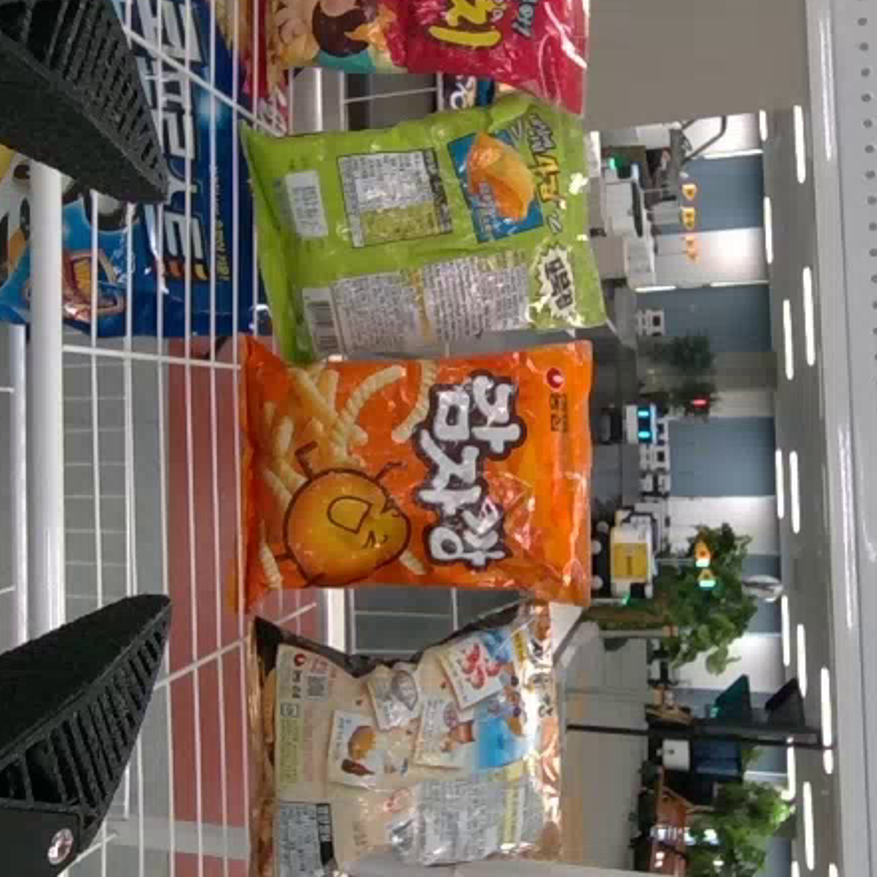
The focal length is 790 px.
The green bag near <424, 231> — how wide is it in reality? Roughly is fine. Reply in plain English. 141 millimeters, roughly.
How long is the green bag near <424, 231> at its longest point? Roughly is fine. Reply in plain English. close to 218 millimeters
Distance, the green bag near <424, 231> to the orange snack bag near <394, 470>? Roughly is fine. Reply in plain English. Somewhere around 154 millimeters.
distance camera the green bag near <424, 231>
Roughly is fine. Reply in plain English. I'd say 502 millimeters.
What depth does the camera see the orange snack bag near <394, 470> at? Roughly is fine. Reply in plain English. Its depth is about 467 millimeters.
